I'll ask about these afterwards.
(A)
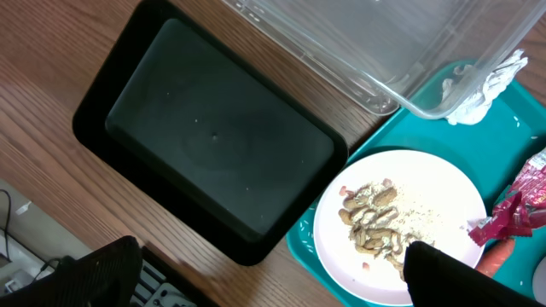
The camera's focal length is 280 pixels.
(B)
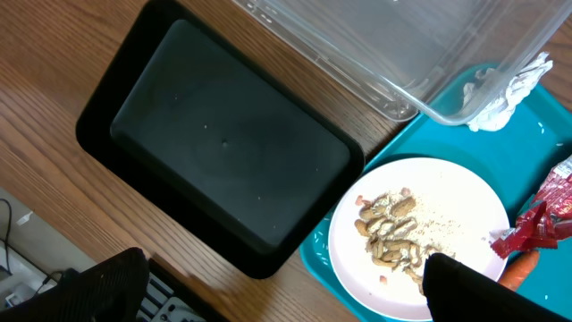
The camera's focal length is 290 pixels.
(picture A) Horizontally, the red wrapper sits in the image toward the right.
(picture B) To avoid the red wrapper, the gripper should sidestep left.
